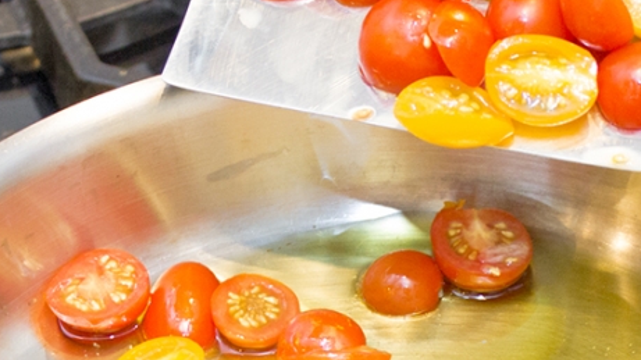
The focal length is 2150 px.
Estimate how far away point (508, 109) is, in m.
0.511
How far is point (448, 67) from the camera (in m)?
0.518
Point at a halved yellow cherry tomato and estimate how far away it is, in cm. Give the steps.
Location: (449, 114)
Opposite edges: (395, 97), (512, 131)
Apparent size = √((512 − 395)² + (131 − 97)²) = 122 px
Real size ≈ 2.9 cm
Depth = focal length × real size ÷ apparent size = 2150 × 2.9 ÷ 122 = 51.1 cm
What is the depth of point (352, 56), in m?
0.537
